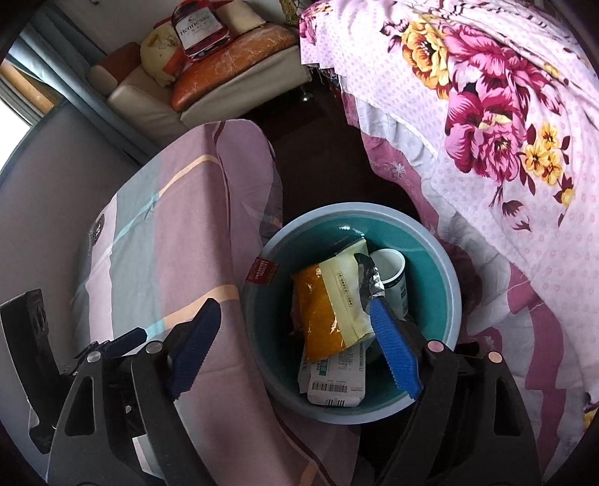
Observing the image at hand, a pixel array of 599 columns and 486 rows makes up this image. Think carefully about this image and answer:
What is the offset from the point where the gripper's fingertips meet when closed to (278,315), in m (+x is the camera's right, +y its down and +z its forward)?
(-0.024, 0.061, 0.163)

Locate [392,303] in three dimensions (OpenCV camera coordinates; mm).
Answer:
(131, 84, 286)

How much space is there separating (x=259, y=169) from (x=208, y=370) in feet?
1.30

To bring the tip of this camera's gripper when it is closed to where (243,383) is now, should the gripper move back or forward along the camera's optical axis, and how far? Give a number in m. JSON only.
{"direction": "forward", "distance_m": 0.039}

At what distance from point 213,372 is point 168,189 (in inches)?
10.74

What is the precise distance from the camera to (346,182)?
850 millimetres

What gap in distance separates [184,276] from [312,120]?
1049mm

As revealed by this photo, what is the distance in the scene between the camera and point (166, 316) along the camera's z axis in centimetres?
22.4

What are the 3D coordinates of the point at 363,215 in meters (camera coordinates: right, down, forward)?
(0.076, -0.029, 0.250)

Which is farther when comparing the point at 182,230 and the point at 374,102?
the point at 374,102

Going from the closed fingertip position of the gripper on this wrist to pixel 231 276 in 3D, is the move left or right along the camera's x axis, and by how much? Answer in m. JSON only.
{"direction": "left", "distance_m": 0.066}

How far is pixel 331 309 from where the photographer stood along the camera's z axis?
0.24 m

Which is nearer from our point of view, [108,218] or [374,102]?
[374,102]

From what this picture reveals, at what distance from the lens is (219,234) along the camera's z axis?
0.24 m

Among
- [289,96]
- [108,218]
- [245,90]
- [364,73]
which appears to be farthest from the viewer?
[289,96]

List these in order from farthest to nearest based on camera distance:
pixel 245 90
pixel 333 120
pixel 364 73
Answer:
pixel 333 120 → pixel 245 90 → pixel 364 73

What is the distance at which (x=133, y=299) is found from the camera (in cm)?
26.1

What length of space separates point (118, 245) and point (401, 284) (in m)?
0.46

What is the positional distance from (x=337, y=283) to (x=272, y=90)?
1.02 m

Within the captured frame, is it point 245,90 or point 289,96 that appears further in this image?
point 289,96

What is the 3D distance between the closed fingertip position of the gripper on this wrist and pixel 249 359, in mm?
96

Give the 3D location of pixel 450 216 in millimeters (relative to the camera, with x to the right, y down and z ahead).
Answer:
(229, -38, 284)

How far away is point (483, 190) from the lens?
197mm

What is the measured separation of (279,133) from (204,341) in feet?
3.76

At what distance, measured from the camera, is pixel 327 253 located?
1.027ft

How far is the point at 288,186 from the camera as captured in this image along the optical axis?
0.95m

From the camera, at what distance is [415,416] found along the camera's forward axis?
0.138 feet
